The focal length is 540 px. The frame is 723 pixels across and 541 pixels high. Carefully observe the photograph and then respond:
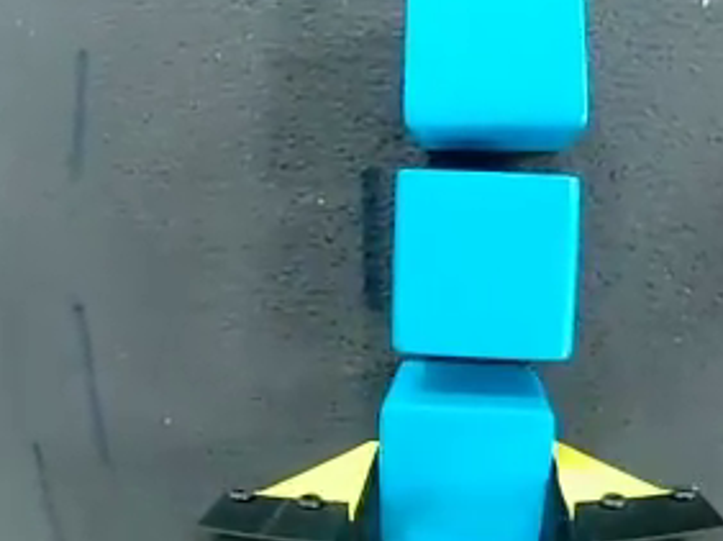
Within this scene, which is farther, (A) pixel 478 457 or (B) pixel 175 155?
(B) pixel 175 155

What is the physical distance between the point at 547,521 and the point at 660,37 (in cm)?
10.6

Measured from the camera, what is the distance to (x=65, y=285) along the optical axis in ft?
0.455

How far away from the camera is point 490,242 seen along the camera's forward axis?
0.083 m

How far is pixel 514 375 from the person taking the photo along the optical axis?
0.096m

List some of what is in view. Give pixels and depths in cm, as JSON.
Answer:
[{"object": "end blue cube", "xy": [465, 455], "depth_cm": 8.6}]

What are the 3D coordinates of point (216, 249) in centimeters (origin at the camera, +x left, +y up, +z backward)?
(3.5, 0.5, -12.7)

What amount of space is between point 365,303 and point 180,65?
0.076m

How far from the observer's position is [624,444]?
108 mm

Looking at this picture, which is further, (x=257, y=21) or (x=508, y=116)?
(x=257, y=21)

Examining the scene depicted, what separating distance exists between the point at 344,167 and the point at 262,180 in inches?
0.78

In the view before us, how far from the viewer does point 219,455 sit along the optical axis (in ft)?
0.429

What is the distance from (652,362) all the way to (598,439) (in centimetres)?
2.1

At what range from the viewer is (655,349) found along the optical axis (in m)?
0.105

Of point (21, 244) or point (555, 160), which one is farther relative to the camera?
point (21, 244)

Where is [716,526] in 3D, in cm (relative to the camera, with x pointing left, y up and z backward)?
(-5.1, -4.0, -6.1)

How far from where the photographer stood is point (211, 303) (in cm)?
12.8

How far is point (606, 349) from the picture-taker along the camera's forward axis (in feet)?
0.354
